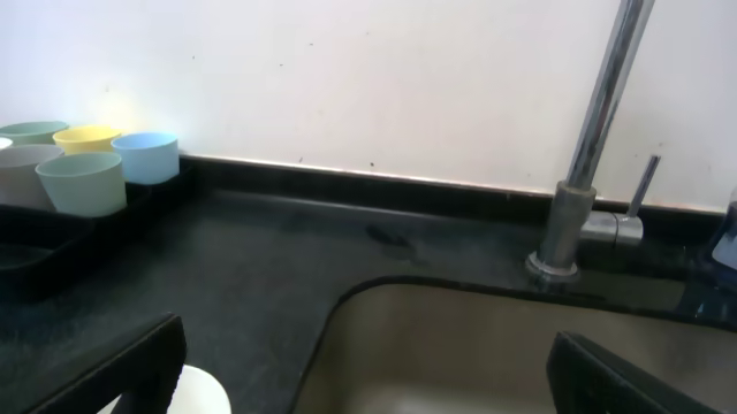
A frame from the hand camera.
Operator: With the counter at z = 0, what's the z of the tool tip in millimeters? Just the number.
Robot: 164
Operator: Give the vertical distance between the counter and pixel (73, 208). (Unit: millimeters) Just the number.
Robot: 51
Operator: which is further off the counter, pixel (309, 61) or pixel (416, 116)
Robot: pixel (309, 61)
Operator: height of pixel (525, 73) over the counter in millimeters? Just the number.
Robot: 183
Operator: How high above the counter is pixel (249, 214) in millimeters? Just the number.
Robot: 0
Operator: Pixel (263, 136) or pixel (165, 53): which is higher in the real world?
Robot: pixel (165, 53)
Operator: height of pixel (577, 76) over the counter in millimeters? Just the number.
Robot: 184
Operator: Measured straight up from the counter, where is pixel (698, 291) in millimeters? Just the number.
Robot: 0
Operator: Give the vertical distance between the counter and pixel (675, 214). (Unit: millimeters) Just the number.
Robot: 36
